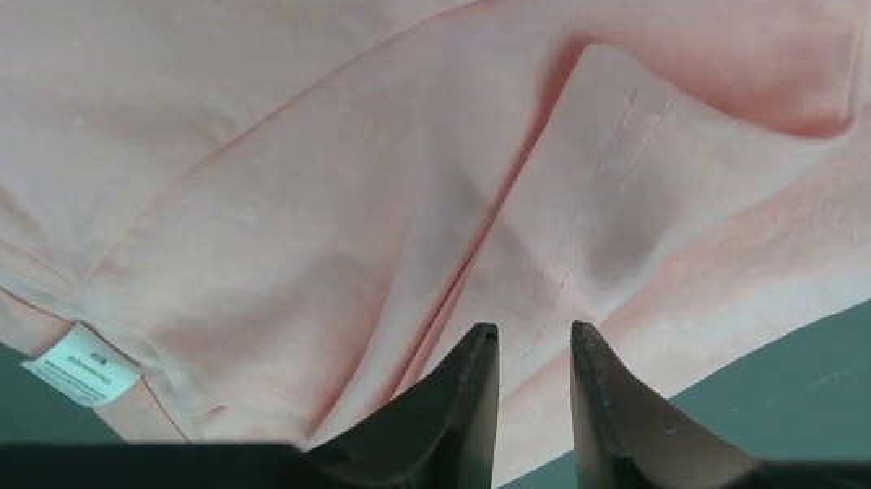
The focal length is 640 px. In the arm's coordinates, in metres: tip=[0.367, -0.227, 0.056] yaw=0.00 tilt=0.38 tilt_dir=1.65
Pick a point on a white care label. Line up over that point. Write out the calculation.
White care label: pixel (78, 364)
Going straight down, the gripper lands at: (535, 299)
Error right in the picture ≈ -0.145 m
Error up in the picture ≈ -0.034 m
Picture right, in the arm's axes = (cos(yaw), sin(yaw)) = (cos(0.00), sin(0.00)) = (1.000, 0.000)
Picture up, in the arm's axes = (-sin(yaw), cos(yaw)) = (0.000, 1.000)
Move = error right * picture right + error up * picture up = -0.145 * (1.000, 0.000) + (-0.034) * (0.000, 1.000) = (-0.145, -0.034) m
New position = tip + move = (0.367, -0.227) + (-0.145, -0.034) = (0.222, -0.261) m
Length of the move = sqrt((-0.145)^2 + (-0.034)^2) = 0.149 m
Lined up before the move (within 0.02 m)? 0.149 >= 0.02, so no
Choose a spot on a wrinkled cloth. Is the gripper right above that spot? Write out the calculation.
Wrinkled cloth: pixel (407, 142)
Going straight down, the gripper lands at: (535, 299)
Error right in the picture ≈ -0.031 m
Error up in the picture ≈ 0.039 m
Picture right, in the arm's axes = (cos(yaw), sin(yaw)) = (cos(0.00), sin(0.00)) = (1.000, 0.000)
Picture up, in the arm's axes = (-sin(yaw), cos(yaw)) = (0.000, 1.000)
Move = error right * picture right + error up * picture up = -0.031 * (1.000, 0.000) + 0.039 * (0.000, 1.000) = (-0.031, 0.039) m
New position = tip + move = (0.367, -0.227) + (-0.031, 0.039) = (0.336, -0.188) m
Length of the move = sqrt((-0.031)^2 + 0.039^2) = 0.050 m
Lined up (within 0.02 m)? 0.050 >= 0.02, so no
